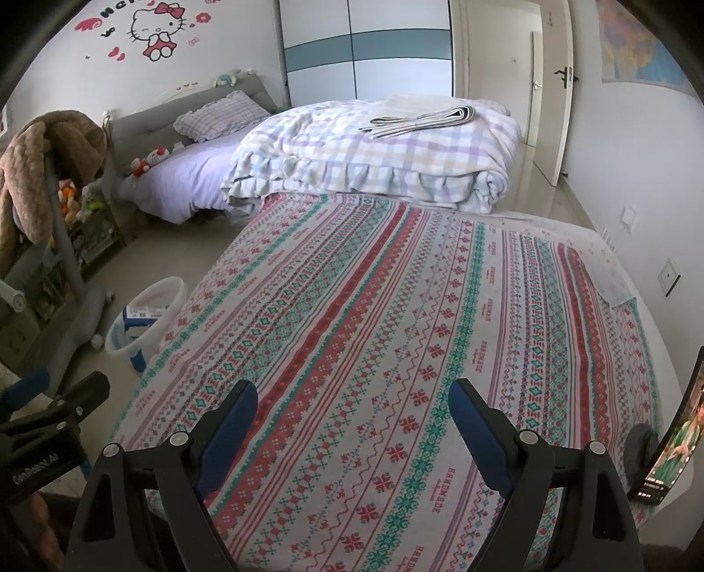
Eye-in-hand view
I wonder if the spot at pixel (x=126, y=264) is further away from the camera than the spot at pixel (x=424, y=232). Reply YES or NO.
YES
Check whether the distance from the camera to the spot at pixel (x=185, y=265) is below 70 cm. Reply YES or NO.
NO
Can you tell if the spot at pixel (x=419, y=454) is more than 9 cm away from the camera? Reply YES or NO.
YES
Between the spot at pixel (x=177, y=153) and the spot at pixel (x=184, y=389), which is further from where the shot was taken? Answer in a sentence.
The spot at pixel (x=177, y=153) is farther.
Distance of the spot at pixel (x=126, y=264) relative to the spot at pixel (x=424, y=232)? Answer in a sentence.
It comes to 150.0 cm.
